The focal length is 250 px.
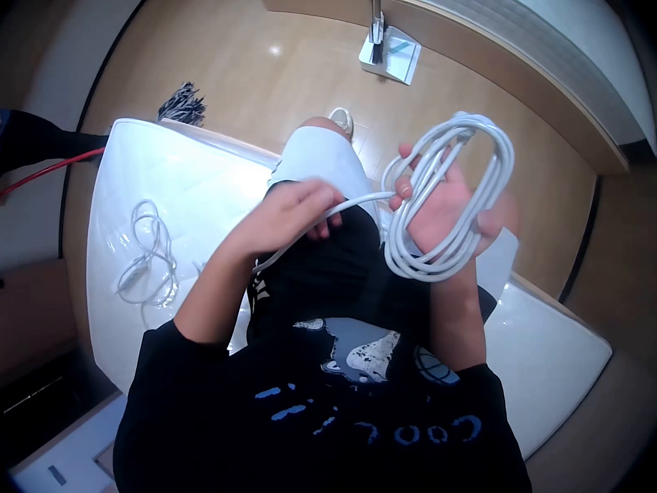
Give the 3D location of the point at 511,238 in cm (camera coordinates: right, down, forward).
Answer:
(33.0, -1.3, 36.7)

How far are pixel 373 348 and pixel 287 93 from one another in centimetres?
102.4

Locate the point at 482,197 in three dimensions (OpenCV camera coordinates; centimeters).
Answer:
(16.2, -5.0, 22.7)

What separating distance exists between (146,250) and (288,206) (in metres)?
0.525

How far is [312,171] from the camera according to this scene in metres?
0.387

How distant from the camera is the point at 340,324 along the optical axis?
317 millimetres

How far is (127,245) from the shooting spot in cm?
57.0

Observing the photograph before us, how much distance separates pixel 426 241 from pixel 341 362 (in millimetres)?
179

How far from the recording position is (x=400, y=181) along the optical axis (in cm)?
24.1

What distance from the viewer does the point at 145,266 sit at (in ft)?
1.886

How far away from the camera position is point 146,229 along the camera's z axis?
0.550 metres

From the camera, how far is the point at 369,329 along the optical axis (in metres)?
0.320

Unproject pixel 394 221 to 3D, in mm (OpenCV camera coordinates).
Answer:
(67, -26, 252)

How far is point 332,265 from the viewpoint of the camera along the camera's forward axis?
1.289 ft

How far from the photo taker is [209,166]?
0.514 meters

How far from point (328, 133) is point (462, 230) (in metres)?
0.282
